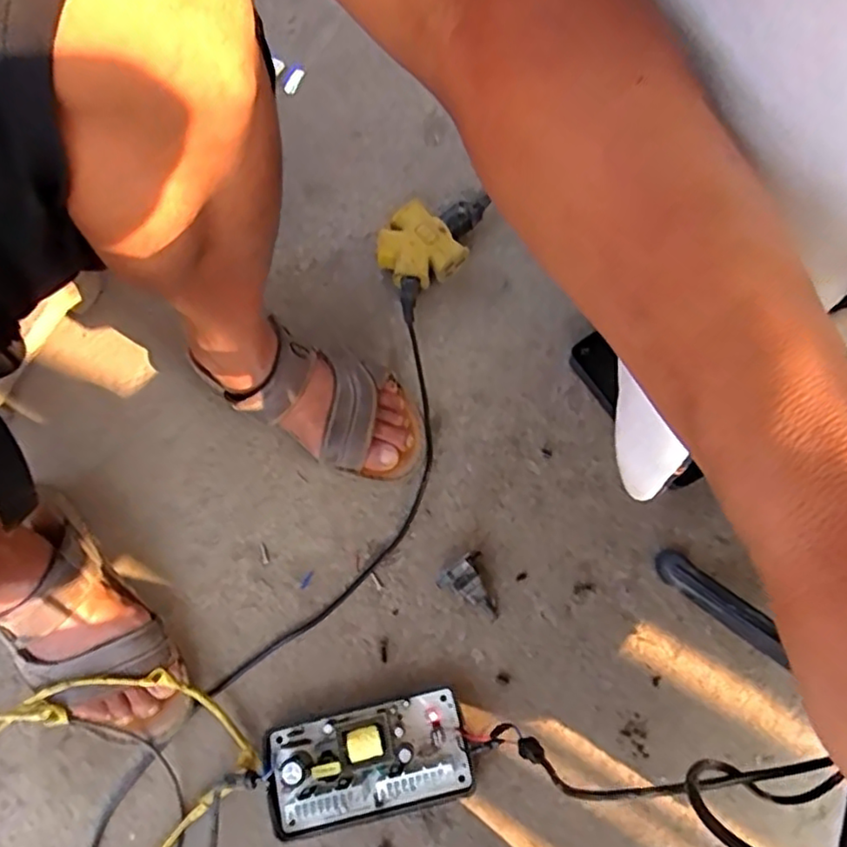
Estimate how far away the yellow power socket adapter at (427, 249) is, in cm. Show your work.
Edge pixels: (396, 211), (453, 273)
Real size ~ 9.0 cm
Size in pixels = sqrt((453 - 396)**2 + (273 - 211)**2) = 84 px
Focal length ~ 630 px
Distance = focal length * real size / size in pixels = 630 * 9.0 / 84 = 67.5 cm
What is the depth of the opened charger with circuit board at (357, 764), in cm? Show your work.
Edge pixels: (268, 793), (467, 742)
Real size ~ 17.8 cm
Size in pixels = sqrt((467 - 268)**2 + (793 - 742)**2) = 205 px
Distance = focal length * real size / size in pixels = 630 * 17.8 / 205 = 54.7 cm
